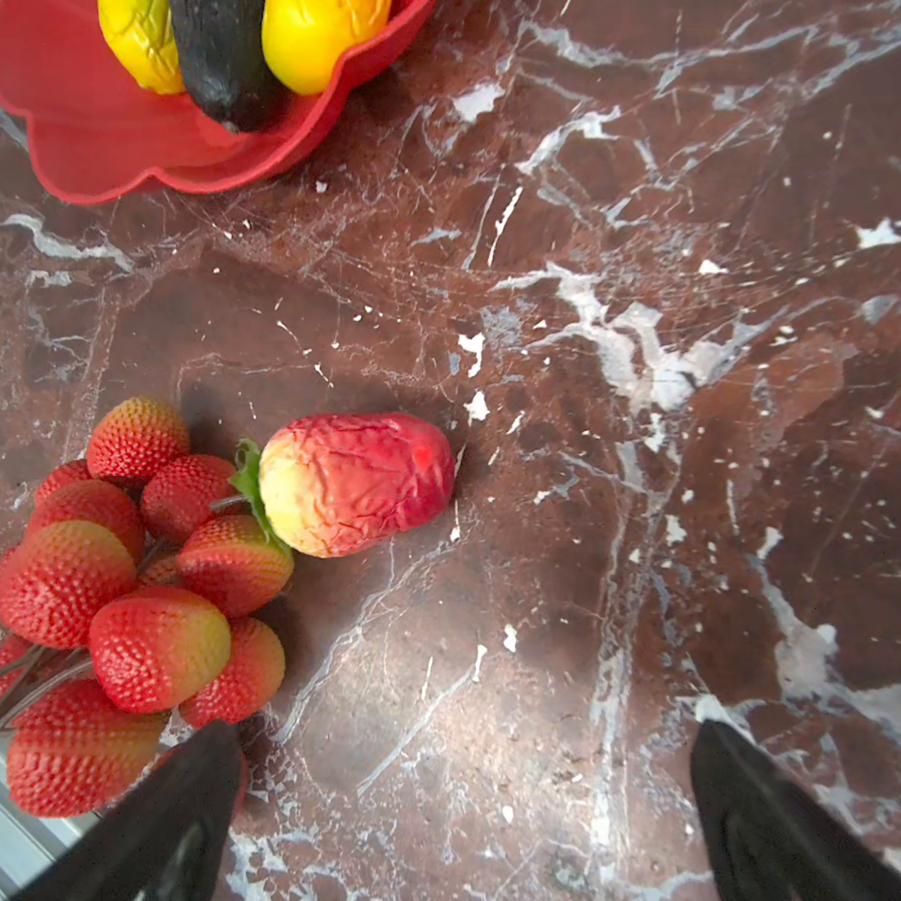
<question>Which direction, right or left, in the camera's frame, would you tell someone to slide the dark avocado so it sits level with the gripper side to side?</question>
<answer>Right.</answer>
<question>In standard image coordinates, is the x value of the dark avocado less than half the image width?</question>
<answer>Yes.</answer>
